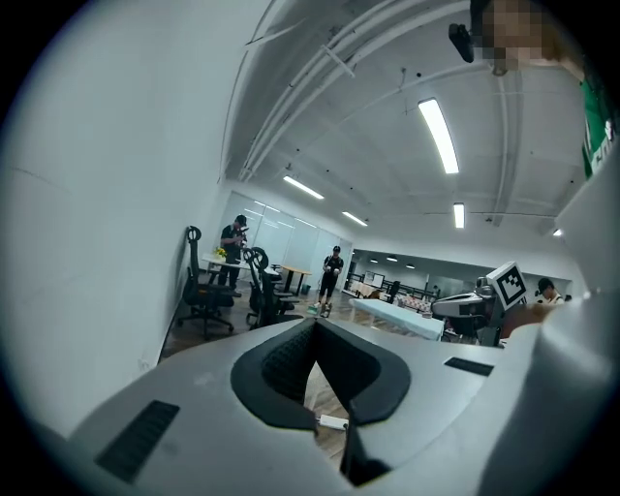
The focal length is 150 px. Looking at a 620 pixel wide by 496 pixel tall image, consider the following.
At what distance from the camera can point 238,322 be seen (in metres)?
1.812

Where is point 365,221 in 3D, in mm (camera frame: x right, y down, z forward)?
(1802, -900, 4812)

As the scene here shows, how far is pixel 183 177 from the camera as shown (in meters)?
0.703

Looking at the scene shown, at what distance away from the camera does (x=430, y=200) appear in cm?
345.2

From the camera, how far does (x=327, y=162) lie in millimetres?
3500

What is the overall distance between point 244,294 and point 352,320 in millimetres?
2287

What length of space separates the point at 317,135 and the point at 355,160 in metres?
1.080

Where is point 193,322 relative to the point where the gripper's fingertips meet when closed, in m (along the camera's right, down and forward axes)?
(-1.456, 0.851, 1.258)

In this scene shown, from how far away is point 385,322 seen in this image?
3.370 m

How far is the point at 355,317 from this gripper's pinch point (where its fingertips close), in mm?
3781

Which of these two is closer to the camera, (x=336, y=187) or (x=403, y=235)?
(x=336, y=187)

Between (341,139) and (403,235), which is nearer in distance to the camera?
(341,139)

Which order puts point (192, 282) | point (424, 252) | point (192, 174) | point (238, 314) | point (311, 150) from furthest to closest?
point (424, 252), point (311, 150), point (238, 314), point (192, 282), point (192, 174)

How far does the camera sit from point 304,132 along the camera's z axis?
2.607 meters

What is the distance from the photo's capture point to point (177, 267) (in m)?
1.180

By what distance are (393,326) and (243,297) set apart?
139.26 inches

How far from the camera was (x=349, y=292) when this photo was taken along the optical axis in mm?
5952

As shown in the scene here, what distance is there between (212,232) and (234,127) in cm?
254.4

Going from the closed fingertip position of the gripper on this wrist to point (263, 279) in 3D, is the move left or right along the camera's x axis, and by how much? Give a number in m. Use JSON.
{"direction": "left", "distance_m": 0.367}

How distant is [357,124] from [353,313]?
3.194 metres

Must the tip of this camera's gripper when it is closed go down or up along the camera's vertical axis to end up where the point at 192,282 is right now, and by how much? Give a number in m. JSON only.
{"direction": "down", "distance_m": 0.314}

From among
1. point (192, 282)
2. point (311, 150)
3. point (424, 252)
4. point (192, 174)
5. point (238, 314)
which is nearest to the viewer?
point (192, 174)

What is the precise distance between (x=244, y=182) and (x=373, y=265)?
236.30 inches

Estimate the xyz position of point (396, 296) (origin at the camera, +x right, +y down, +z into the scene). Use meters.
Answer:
(2.413, 1.427, 3.782)

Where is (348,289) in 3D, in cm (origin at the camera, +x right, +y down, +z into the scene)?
(150.6, 178.1, 604.0)

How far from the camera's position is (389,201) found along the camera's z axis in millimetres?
4508
